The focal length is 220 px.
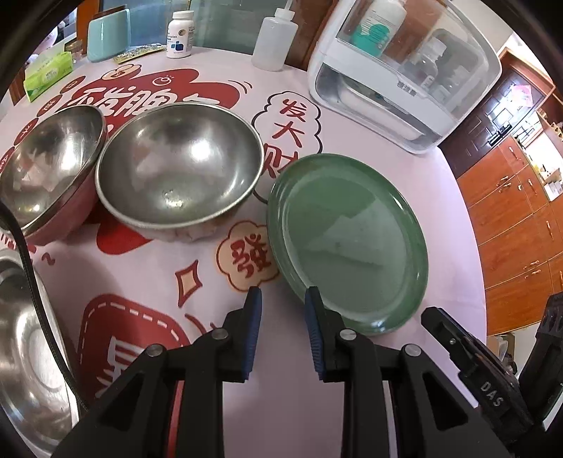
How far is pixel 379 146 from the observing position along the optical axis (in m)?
0.293

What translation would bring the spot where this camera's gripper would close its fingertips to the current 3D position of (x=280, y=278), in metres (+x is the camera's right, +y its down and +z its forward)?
(0.000, -0.005, 0.032)

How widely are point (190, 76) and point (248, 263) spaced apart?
0.301m

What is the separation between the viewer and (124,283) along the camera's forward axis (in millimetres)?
124

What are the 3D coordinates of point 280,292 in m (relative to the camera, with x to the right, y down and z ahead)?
(0.000, 0.040, 0.158)

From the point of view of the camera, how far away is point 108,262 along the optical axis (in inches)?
4.91

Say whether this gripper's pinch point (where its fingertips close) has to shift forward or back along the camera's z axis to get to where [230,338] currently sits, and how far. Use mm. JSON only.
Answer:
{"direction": "back", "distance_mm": 57}

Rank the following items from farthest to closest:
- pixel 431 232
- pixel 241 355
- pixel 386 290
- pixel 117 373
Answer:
pixel 431 232, pixel 386 290, pixel 117 373, pixel 241 355

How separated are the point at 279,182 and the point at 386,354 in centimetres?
13.8

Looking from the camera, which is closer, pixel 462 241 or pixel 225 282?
pixel 225 282

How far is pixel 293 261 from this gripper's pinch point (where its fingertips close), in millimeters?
28

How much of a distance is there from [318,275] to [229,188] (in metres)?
0.087

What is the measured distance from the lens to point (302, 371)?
137 millimetres

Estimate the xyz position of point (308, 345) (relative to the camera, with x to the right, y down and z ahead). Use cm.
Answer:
(2.1, 7.9, 14.7)

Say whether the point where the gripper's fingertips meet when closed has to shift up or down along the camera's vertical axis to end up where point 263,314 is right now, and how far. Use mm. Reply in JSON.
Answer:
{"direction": "down", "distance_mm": 19}

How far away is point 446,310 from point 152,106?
0.449 metres

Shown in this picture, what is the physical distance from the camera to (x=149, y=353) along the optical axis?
0.199 ft

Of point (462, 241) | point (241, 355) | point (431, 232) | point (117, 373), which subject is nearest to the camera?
point (241, 355)

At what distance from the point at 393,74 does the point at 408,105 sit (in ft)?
0.179

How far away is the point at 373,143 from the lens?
0.942 feet

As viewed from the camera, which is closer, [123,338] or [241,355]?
[241,355]

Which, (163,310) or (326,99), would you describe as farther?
(326,99)

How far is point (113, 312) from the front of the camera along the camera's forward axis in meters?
0.113

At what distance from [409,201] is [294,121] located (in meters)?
0.188

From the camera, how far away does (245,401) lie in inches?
4.61

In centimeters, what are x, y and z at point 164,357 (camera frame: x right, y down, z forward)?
(-4.2, 4.3, 6.1)

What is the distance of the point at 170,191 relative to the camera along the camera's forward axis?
5.31 inches
